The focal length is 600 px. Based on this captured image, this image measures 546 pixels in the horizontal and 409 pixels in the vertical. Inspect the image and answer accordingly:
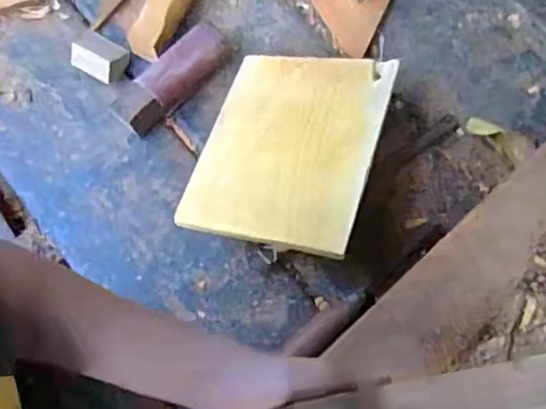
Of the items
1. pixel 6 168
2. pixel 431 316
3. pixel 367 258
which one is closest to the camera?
pixel 431 316

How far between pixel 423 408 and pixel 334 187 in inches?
10.77

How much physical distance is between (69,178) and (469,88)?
506 mm

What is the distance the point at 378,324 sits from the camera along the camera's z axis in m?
0.51

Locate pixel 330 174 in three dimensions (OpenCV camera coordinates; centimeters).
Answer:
(5.9, -3.1, 61.9)

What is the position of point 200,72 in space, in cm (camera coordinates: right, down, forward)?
(-8.8, -16.1, 72.7)

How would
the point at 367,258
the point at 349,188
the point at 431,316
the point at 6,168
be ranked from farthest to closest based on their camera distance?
the point at 6,168, the point at 367,258, the point at 349,188, the point at 431,316

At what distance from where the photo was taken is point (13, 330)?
13.94 inches

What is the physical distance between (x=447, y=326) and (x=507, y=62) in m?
0.41

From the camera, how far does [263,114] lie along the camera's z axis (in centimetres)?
67.3

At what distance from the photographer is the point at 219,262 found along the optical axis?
0.69 metres

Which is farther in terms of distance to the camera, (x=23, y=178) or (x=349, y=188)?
(x=23, y=178)

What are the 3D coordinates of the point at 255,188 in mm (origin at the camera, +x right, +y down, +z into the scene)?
(-18, -17, 627)

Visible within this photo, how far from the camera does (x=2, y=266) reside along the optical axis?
1.164 ft

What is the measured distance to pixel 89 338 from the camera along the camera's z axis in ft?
1.20

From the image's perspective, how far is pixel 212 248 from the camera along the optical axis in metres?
0.69

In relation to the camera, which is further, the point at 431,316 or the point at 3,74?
the point at 3,74

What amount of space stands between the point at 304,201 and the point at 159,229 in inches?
7.55

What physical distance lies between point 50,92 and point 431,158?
0.48 m

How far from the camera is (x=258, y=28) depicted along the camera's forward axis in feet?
2.54

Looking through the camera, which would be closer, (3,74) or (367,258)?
(367,258)

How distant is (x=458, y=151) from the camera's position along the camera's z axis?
2.369 ft

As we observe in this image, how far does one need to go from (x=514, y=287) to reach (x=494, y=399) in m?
0.14
